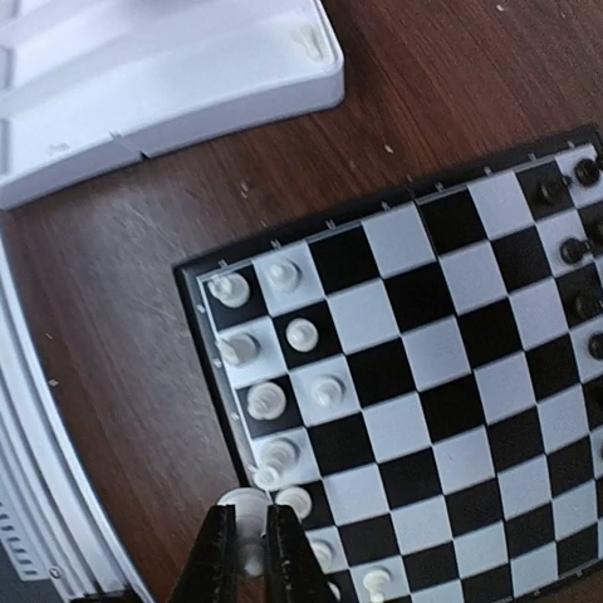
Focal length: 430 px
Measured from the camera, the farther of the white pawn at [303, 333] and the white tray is the white tray.
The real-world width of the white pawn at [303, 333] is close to 0.018 meters.
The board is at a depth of 0.201 meters.
